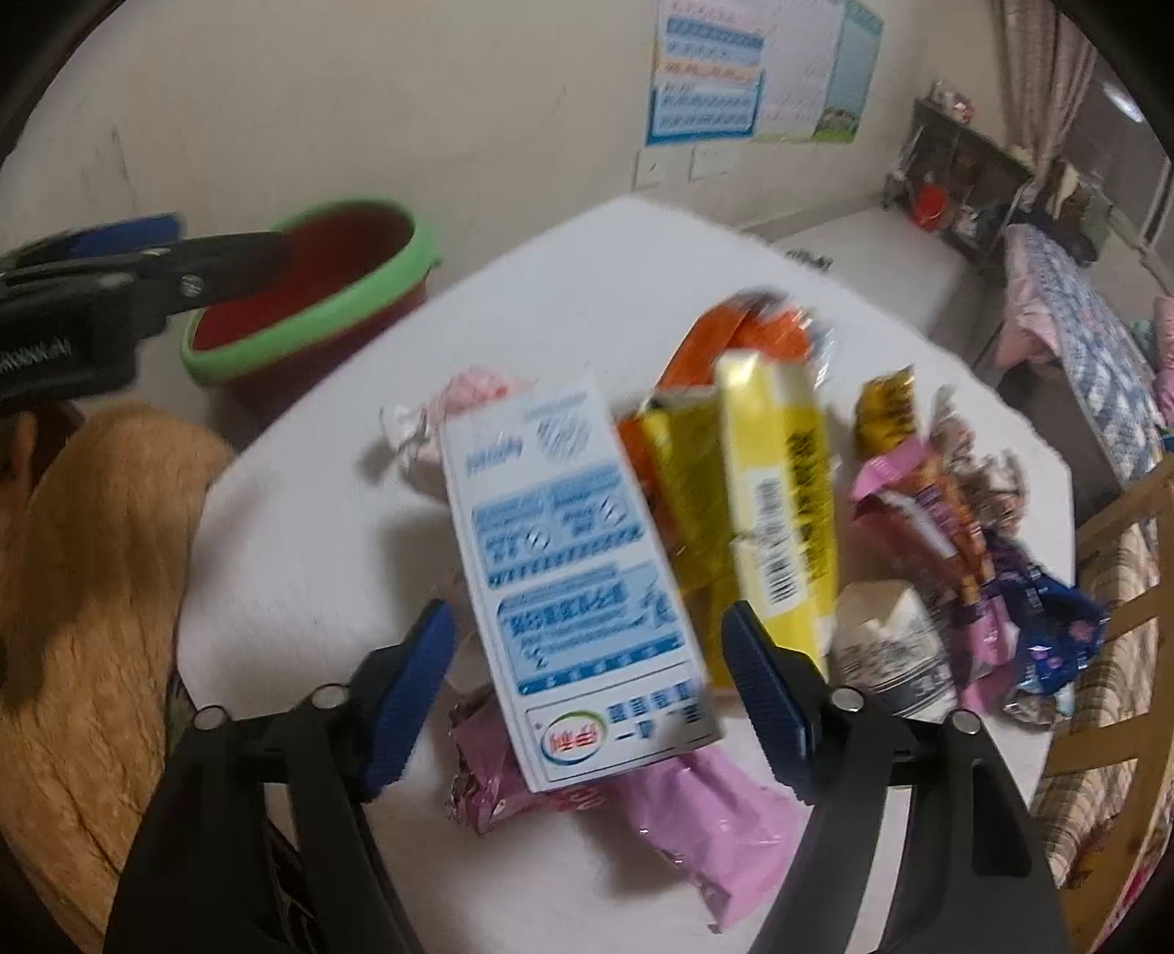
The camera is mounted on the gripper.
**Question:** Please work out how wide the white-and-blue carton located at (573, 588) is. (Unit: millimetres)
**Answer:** 49 mm

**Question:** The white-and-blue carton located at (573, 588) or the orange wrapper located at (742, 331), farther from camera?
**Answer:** The orange wrapper

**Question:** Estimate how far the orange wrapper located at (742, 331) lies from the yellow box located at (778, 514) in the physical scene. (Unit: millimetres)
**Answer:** 71 mm

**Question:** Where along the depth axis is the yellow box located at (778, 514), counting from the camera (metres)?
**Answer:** 0.129 m

